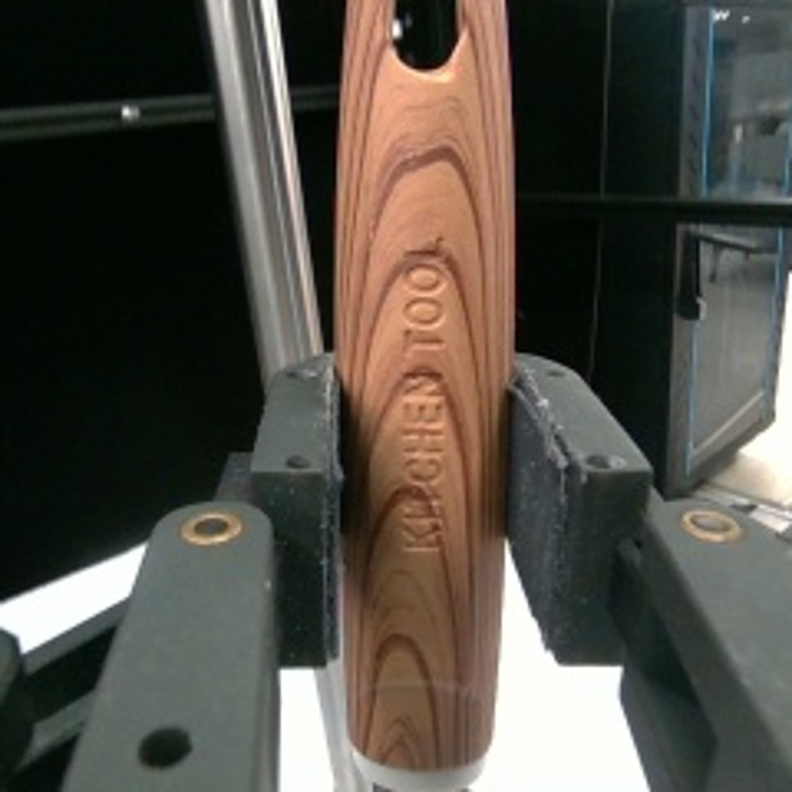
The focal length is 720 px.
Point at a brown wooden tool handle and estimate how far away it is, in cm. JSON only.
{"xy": [424, 196], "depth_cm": 8.9}
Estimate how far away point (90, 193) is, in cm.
113.0
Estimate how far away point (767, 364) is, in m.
1.96
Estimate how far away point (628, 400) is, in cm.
156.4
